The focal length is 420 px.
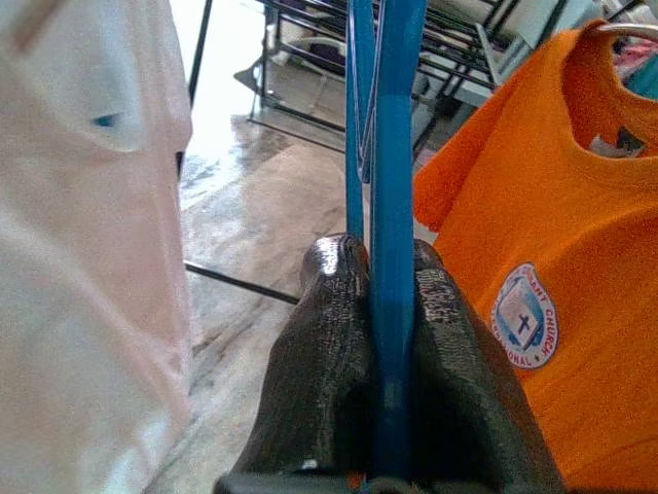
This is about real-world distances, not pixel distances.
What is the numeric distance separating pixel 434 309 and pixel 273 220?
1.02 meters

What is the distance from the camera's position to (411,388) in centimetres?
6.3

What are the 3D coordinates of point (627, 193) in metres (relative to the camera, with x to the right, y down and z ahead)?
(0.193, -0.034, 0.271)

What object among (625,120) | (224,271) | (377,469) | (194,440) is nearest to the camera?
(377,469)

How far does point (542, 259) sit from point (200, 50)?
32.24 inches

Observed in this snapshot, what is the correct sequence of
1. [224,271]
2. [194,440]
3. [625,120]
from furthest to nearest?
[224,271] → [194,440] → [625,120]

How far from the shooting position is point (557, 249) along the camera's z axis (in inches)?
12.18

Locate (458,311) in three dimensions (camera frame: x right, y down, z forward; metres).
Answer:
(0.019, 0.010, 0.064)

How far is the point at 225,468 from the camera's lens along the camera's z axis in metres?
0.67

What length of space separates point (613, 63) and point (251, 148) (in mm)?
1054

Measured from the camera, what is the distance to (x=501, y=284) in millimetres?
369

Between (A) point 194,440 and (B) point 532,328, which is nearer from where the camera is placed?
(B) point 532,328

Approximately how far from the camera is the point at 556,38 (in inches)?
13.19

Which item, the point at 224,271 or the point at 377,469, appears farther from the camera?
the point at 224,271

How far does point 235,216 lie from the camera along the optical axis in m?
1.04

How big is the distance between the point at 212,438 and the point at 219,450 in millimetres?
22

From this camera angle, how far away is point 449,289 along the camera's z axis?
0.07 metres

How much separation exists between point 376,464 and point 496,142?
39.4 cm

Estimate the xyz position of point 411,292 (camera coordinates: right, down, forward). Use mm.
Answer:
(13, 8, 67)

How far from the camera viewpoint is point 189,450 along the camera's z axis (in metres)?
0.67

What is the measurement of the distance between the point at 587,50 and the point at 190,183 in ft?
3.08

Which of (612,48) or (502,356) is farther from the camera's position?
(612,48)

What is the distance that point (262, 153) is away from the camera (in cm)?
124.2
